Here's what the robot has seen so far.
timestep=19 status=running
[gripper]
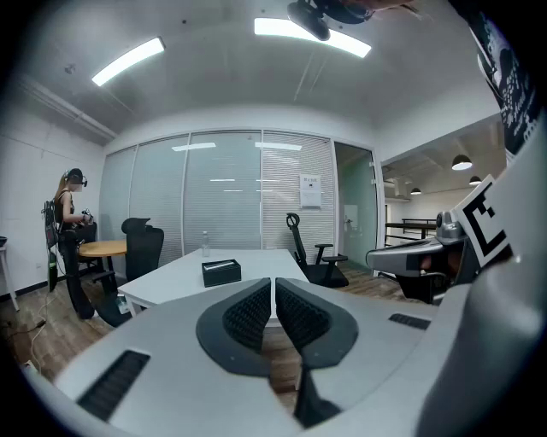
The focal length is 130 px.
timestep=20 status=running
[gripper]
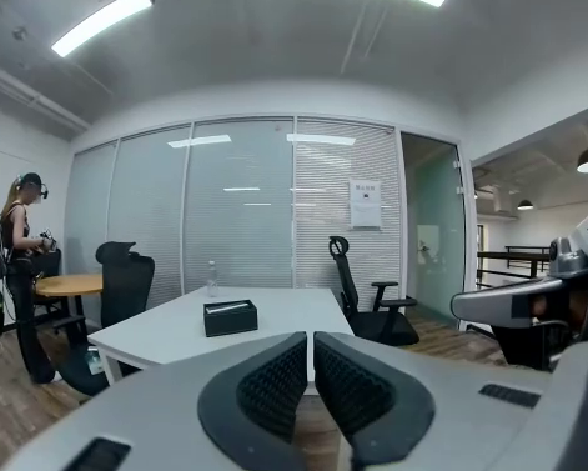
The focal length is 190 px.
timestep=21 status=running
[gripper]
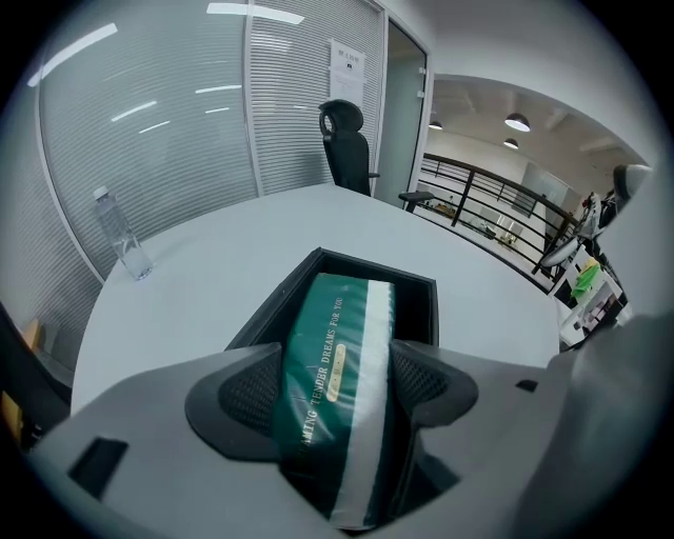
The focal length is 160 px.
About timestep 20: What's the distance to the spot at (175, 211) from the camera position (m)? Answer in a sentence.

The spot at (175, 211) sits about 1.73 m away.

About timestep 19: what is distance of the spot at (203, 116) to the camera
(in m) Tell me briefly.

Approximately 1.61 m.

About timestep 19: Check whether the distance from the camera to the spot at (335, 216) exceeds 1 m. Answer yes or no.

Yes

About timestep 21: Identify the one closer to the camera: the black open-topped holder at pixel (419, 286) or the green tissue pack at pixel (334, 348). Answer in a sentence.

The closer one is the green tissue pack.

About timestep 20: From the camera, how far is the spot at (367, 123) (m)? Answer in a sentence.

The depth is 1.75 m.

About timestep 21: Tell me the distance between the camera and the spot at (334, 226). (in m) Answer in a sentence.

It's 0.40 m away.

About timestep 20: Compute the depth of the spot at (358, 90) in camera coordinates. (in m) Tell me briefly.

Estimated at 1.80 m.

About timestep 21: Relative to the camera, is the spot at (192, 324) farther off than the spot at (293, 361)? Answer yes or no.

Yes

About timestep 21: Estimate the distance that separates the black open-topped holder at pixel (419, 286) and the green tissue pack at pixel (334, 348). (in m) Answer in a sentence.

It comes to 0.10 m.

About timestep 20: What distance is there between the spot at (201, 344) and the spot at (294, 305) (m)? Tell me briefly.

0.54 m or so.

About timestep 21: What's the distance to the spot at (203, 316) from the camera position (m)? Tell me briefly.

Maybe 0.20 m.

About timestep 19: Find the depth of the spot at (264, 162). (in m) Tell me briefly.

Maybe 1.69 m.

